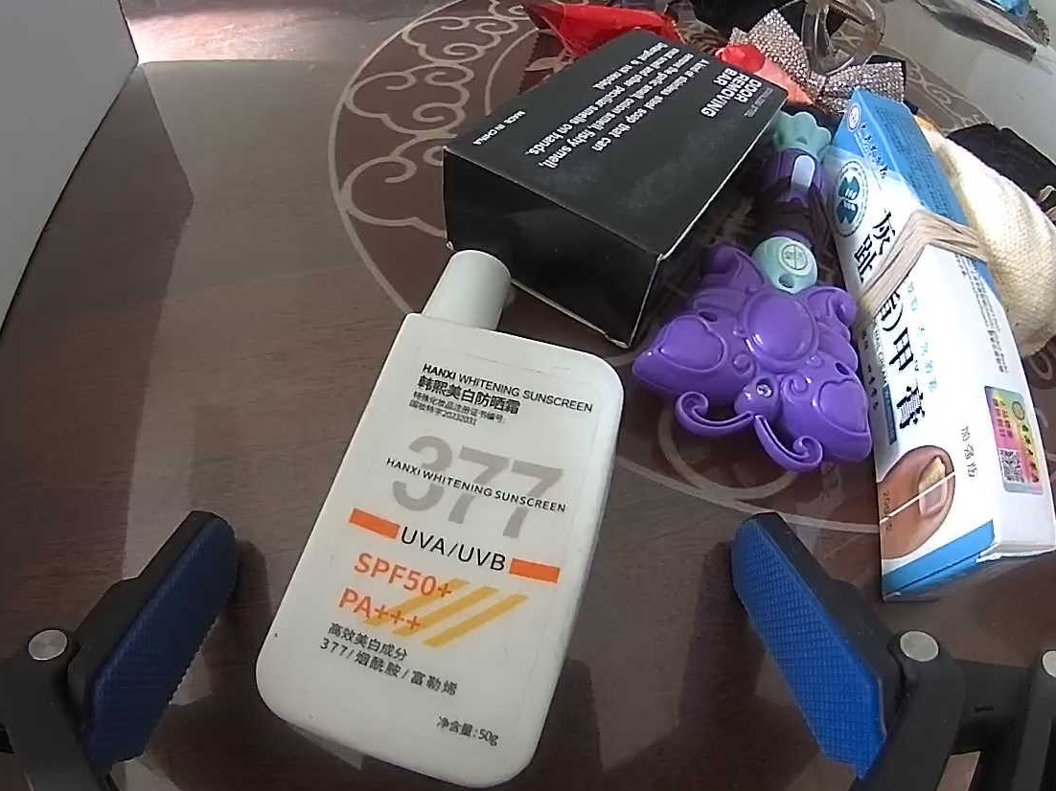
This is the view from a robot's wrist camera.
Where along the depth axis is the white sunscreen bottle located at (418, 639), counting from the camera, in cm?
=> 8.8 centimetres
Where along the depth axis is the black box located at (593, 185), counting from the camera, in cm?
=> 12.4 centimetres
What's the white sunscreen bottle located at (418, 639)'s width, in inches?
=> 1.9 inches
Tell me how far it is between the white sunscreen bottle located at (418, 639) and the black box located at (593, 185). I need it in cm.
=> 9.7 centimetres
